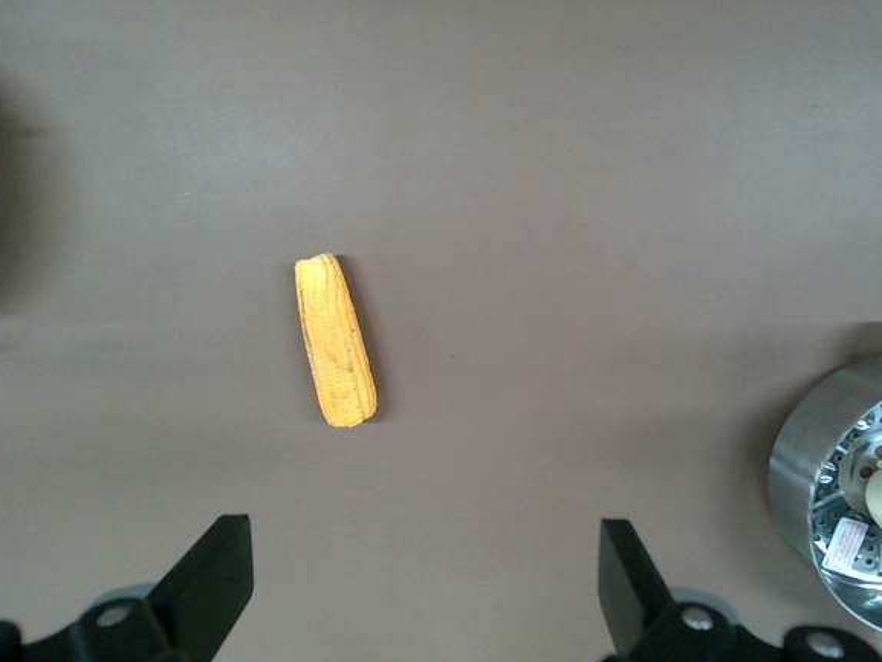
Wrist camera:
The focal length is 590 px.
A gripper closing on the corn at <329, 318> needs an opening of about 47 mm.
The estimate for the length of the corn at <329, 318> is 152 mm.
